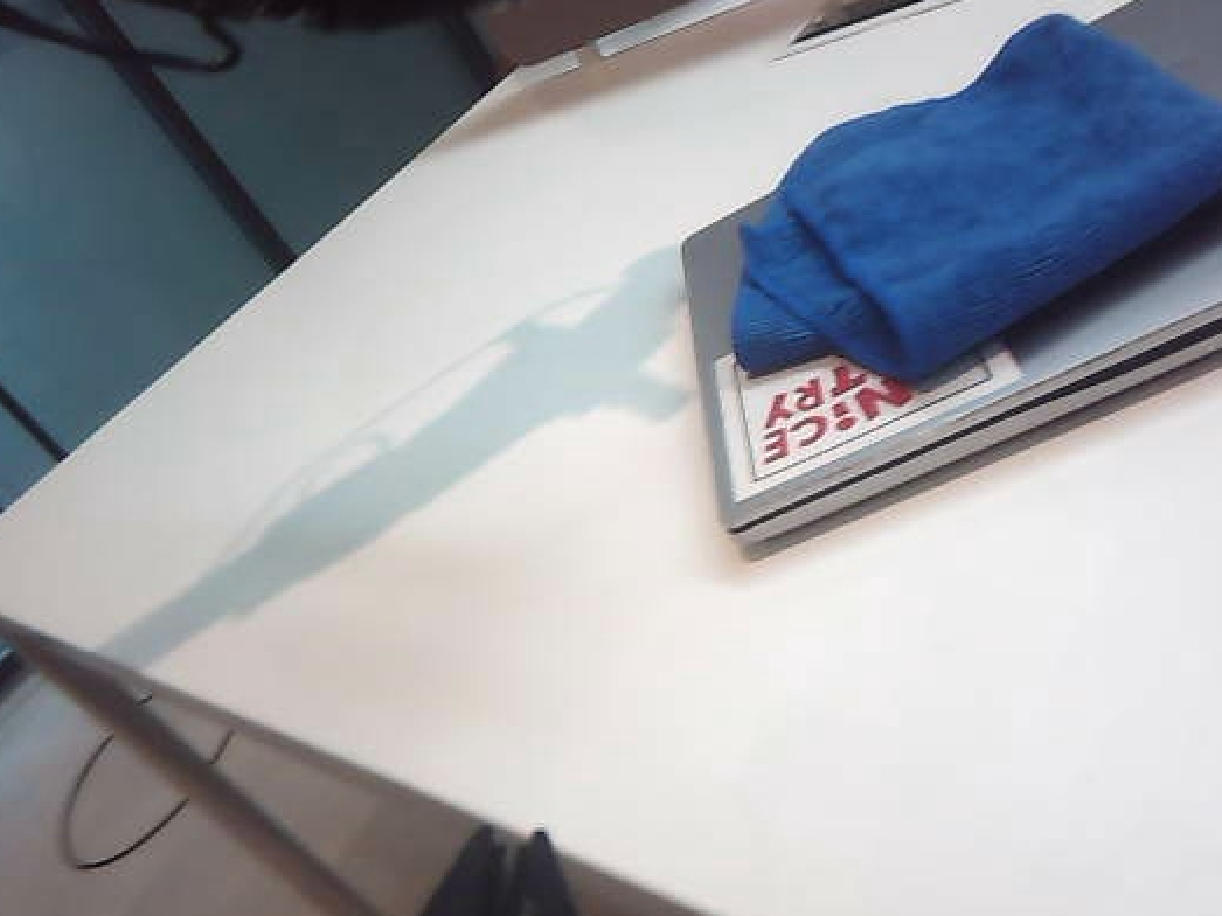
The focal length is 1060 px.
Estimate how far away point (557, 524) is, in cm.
41.2
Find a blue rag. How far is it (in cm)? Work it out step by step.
Pixel: (931, 220)
Edges: (734, 333), (1177, 82)
Apparent size = √((1177 − 734)² + (333 − 82)²) = 509 px
Physical size ≈ 16.6 cm
Depth = focal length × physical size ÷ apparent size = 1060 × 16.6 ÷ 509 = 34.6 cm
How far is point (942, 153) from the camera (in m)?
0.396
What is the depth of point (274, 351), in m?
0.830
